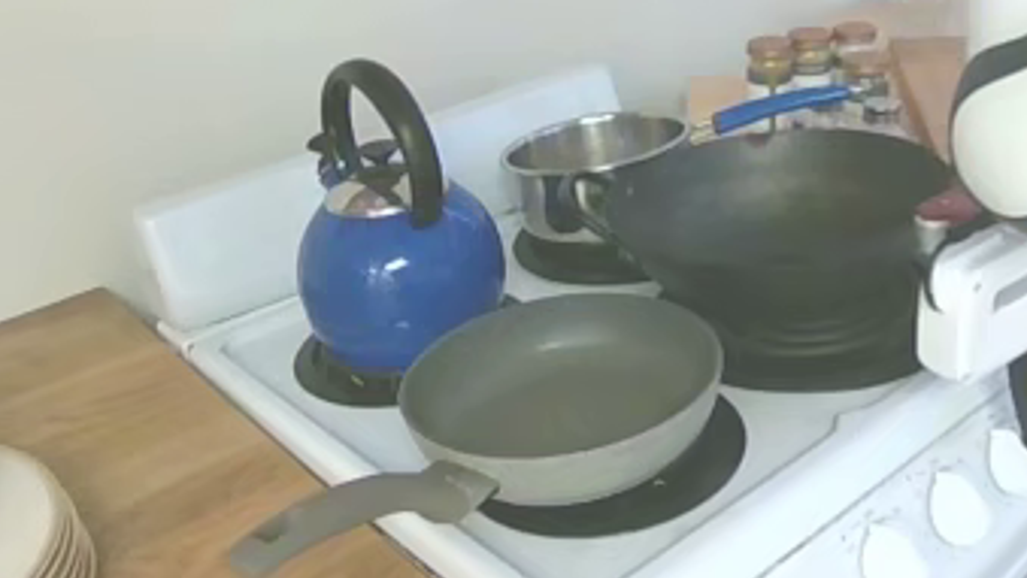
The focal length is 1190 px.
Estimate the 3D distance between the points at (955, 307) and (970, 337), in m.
0.023
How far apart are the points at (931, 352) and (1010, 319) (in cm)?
5.1
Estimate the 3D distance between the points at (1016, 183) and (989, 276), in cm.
14.0
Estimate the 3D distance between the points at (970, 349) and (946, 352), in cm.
1.4
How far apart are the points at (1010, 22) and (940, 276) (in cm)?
14.7
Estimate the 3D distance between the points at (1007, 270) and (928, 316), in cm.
5.2
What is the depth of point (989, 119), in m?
0.554
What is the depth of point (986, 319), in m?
0.684
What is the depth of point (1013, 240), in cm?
68.8
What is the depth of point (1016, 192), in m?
0.551
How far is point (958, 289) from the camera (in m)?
0.669
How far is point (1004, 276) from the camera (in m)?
0.684
